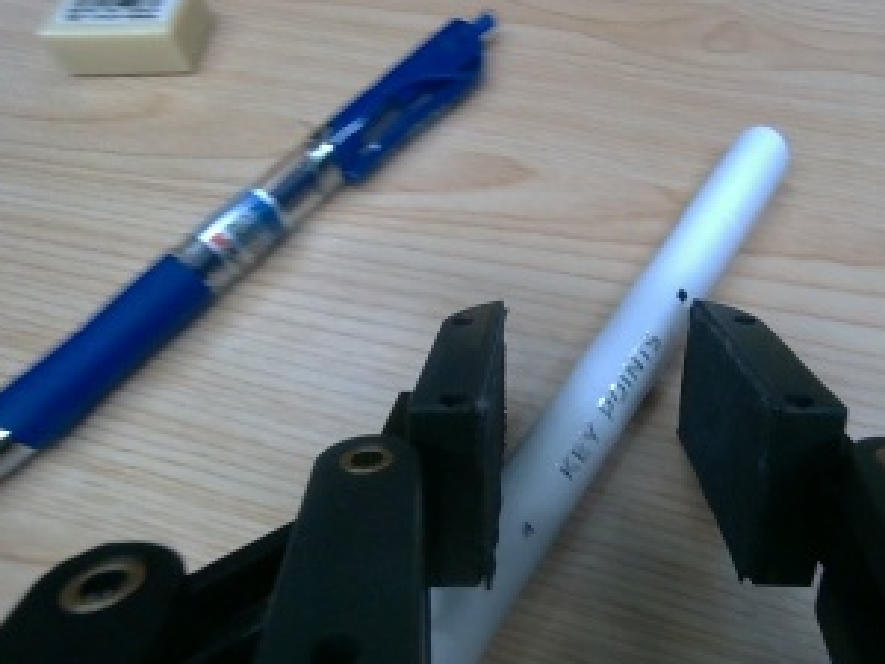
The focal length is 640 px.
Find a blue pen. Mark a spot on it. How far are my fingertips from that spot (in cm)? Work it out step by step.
Where the fingertips would meet: pixel (583, 367), depth: about 11.2 cm
Blue pen: pixel (48, 396), depth: about 10.6 cm
Forward = object depth - fingertip depth = 10.6 - 11.2 = -0.6 cm
Right of the fingertips: about -9.0 cm
Down from the fingertips: about 0.5 cm
Distance = sqrt(forward^2 + right^2 + down^2) = sqrt((-0.6)^2 + (-9.0)^2 + 0.5^2) = 9.0 cm
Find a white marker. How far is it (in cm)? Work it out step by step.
Pixel: (561, 452)
Edges: (566, 382), (626, 420)
Size in the image = sqrt((626 - 566)^2 + (420 - 382)^2) = 71 px
True size: about 1.2 cm
Distance = focal length * true size / size in the image = 640 * 1.2 / 71 = 10.8 cm
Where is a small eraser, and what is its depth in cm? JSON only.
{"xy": [122, 28], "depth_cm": 15.2}
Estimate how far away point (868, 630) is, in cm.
6.2
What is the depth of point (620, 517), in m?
0.103
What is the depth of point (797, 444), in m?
0.069
